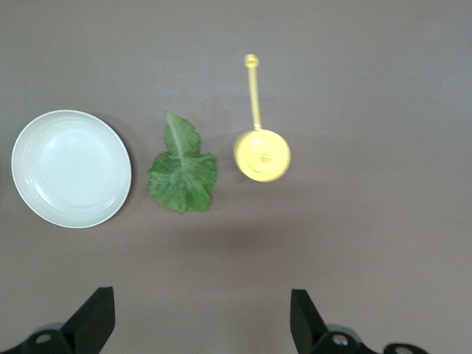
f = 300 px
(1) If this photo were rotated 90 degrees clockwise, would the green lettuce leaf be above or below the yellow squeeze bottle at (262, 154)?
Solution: above
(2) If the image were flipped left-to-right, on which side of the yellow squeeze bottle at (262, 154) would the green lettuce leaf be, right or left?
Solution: right
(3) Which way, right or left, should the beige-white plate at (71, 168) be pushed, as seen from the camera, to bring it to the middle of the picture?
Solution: right
